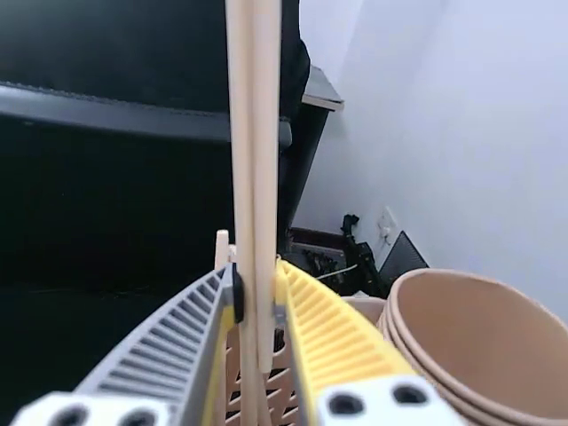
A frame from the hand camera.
The surface at (477, 171) is at a depth of 1.060 metres.
In this photo, of the surface at (43, 251) and the surface at (324, 304), the one closer to the camera is the surface at (324, 304).
The actual distance between the surface at (324, 304) and the surface at (461, 114) is close to 1.201 metres.
Seen from the camera, of the surface at (182, 230) and the surface at (434, 65) the further one is the surface at (434, 65).
Of the surface at (461, 114) and the surface at (402, 145), the lower depth value goes to the surface at (461, 114).
The direct distance between the surface at (477, 171) and the surface at (434, 65) works out to 0.440 metres.
